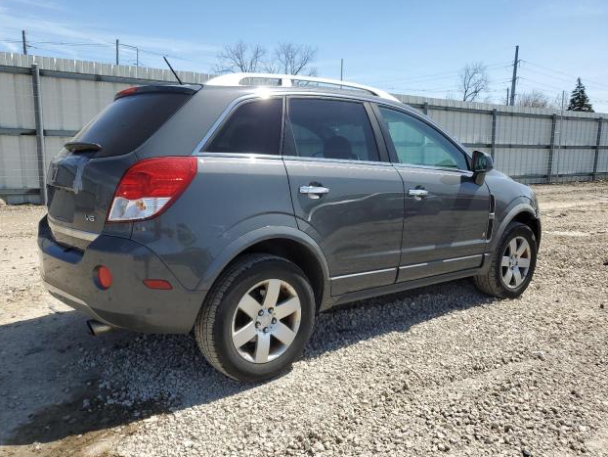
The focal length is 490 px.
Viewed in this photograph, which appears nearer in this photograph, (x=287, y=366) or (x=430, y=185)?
(x=287, y=366)

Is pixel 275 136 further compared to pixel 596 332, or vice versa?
pixel 596 332

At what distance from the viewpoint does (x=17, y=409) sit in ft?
9.06

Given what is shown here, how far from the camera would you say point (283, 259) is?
3.06 meters

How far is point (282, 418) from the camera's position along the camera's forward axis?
8.82 feet

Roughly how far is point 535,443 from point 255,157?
7.18 feet

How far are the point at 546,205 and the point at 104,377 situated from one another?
499 inches

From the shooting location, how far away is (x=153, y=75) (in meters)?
10.7

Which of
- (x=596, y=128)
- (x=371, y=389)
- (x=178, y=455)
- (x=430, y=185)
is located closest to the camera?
(x=178, y=455)

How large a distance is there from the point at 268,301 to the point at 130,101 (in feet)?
5.16

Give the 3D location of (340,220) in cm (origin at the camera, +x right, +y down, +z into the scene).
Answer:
(25, -5, 331)

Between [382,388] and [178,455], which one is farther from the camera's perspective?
[382,388]

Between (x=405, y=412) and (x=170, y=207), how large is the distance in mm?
1733

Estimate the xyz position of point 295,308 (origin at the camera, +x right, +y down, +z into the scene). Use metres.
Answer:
(-0.05, 0.52, 3.14)

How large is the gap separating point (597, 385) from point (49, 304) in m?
4.40

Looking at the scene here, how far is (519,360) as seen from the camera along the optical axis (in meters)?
3.44

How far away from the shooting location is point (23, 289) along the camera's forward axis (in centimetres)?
484

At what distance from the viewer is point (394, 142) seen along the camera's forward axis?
3879 mm

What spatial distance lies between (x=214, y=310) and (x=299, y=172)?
1019 mm

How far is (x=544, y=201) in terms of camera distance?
45.6 ft

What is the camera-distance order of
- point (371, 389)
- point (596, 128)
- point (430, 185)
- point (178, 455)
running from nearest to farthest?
point (178, 455)
point (371, 389)
point (430, 185)
point (596, 128)

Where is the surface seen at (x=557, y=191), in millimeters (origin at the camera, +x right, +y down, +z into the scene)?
(8618, -1262, 16653)

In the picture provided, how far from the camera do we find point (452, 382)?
10.2 ft
